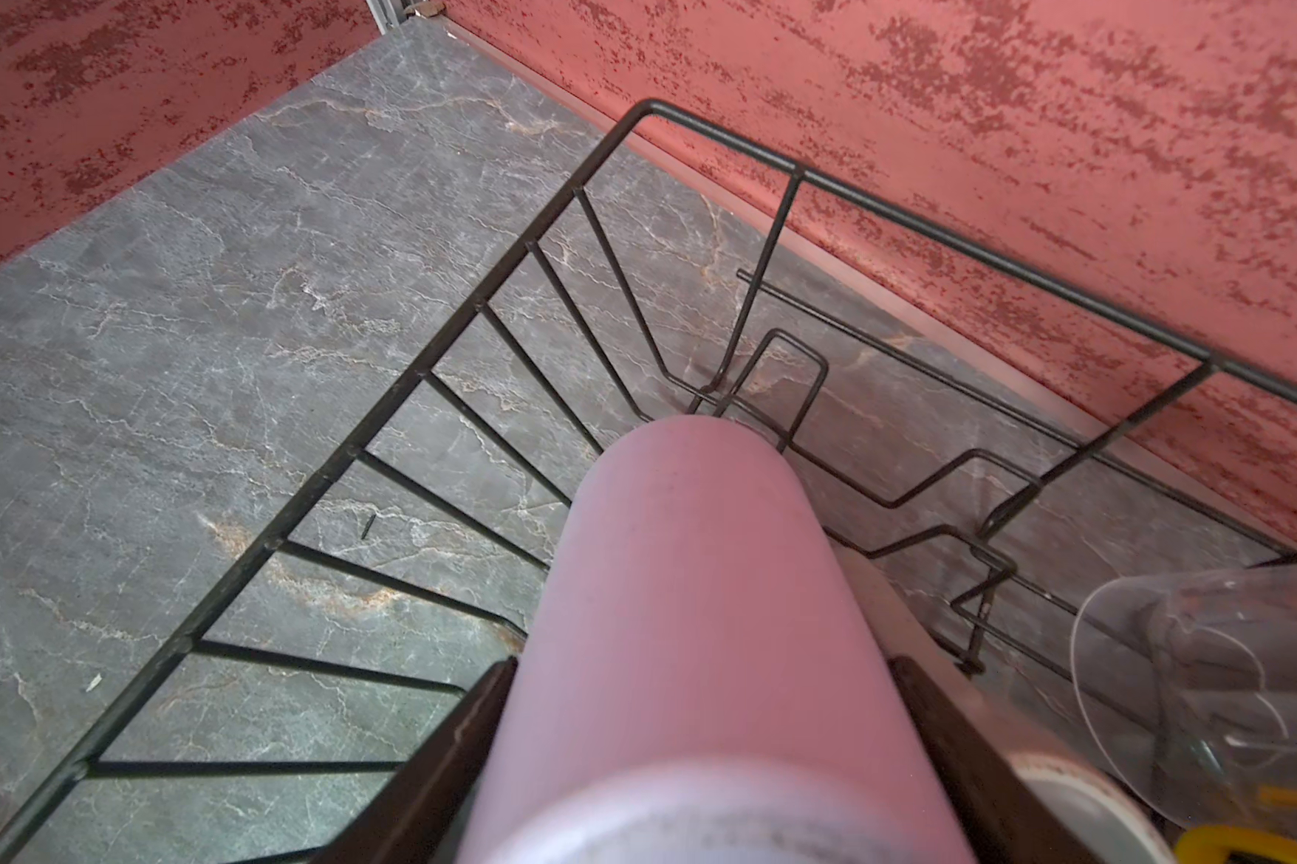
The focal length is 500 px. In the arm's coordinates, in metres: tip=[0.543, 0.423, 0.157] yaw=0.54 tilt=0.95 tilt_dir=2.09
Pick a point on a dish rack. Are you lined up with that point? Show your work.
Dish rack: at (717, 397)
Going straight down, the gripper lands at: (677, 688)
Error right in the picture: about 0.021 m
Error up in the picture: about 0.130 m
Picture right, in the arm's axes = (cos(yaw), sin(yaw)) = (cos(0.54), sin(0.54)) = (0.858, 0.514)
Picture up, in the arm's axes = (-sin(yaw), cos(yaw)) = (-0.514, 0.858)
Move = error right * picture right + error up * picture up = 0.021 * (0.858, 0.514) + 0.130 * (-0.514, 0.858) = (-0.049, 0.122) m
Target = tip + move = (0.543, 0.423) + (-0.049, 0.122) = (0.494, 0.545) m
Distance to move = sqrt((-0.049)^2 + 0.122^2) = 0.131 m
Lined up (within 0.02 m)? 0.131 >= 0.02, so no
